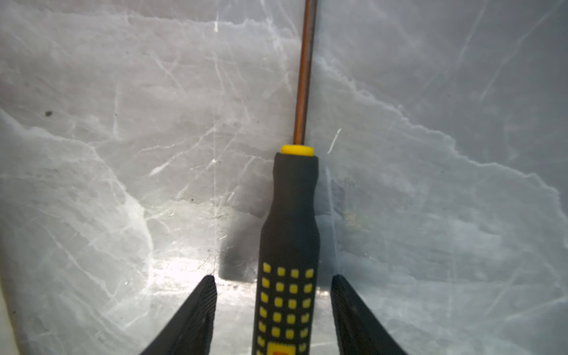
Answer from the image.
camera to pixel x=246, y=307 distance pls
Options: 30 mm | 69 mm | 106 mm | 45 mm
Answer: 106 mm
Find the distance between pixel x=118, y=109 and the camera.
Options: 44 mm | 96 mm | 20 mm
Answer: 96 mm
Looking at this photo, what's the depth of pixel x=176, y=211?
Options: 57 mm | 101 mm
Answer: 101 mm
What depth would a depth sensor at the camera report for pixel x=70, y=172?
Options: 156 mm | 103 mm | 238 mm
Answer: 103 mm
